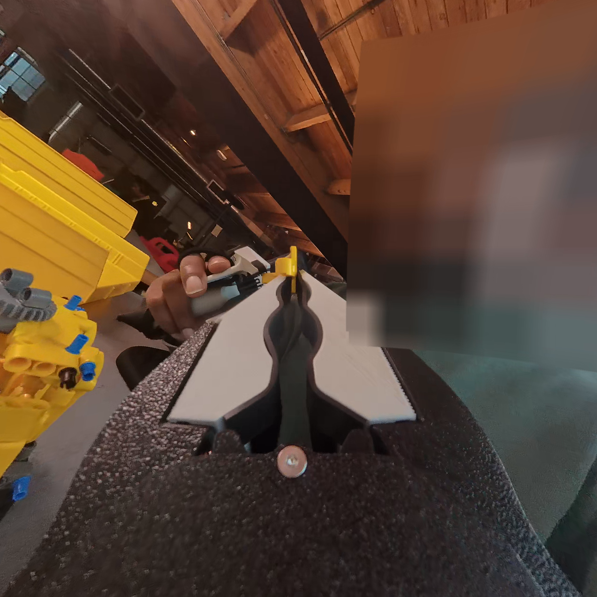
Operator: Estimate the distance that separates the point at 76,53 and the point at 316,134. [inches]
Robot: 146.5 inches.
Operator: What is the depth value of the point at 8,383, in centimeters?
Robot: 13.4 centimeters.
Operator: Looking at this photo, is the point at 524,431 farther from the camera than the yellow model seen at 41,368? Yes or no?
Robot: Yes.
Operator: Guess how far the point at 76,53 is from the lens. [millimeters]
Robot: 3788 millimeters.
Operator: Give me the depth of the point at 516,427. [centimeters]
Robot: 20.9 centimeters.
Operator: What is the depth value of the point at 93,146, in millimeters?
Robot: 4473 millimeters.
